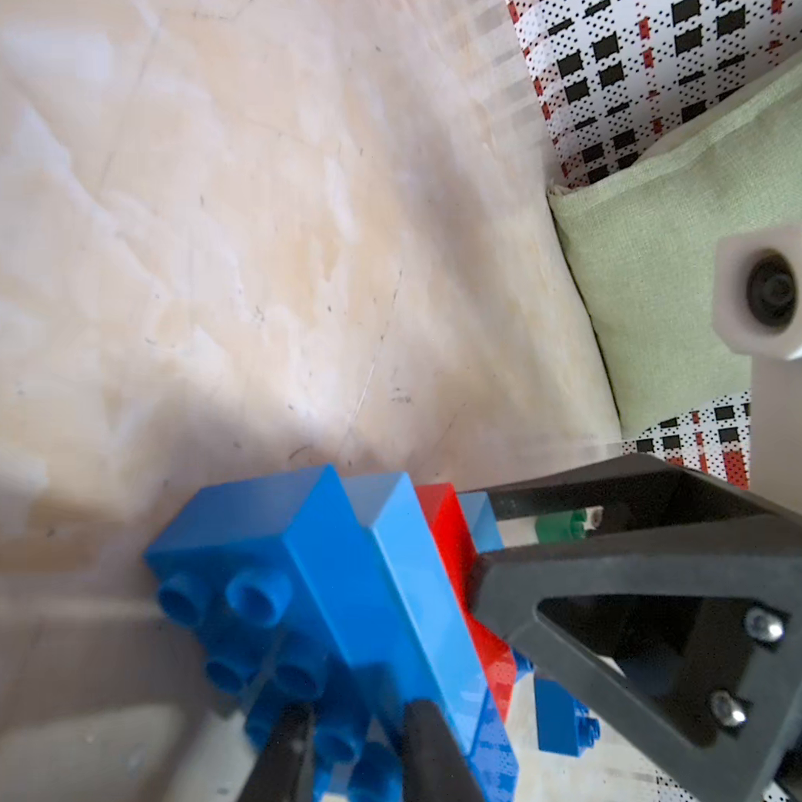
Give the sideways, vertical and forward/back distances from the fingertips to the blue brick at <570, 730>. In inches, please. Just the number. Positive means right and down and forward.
[4.1, 5.6, 3.9]

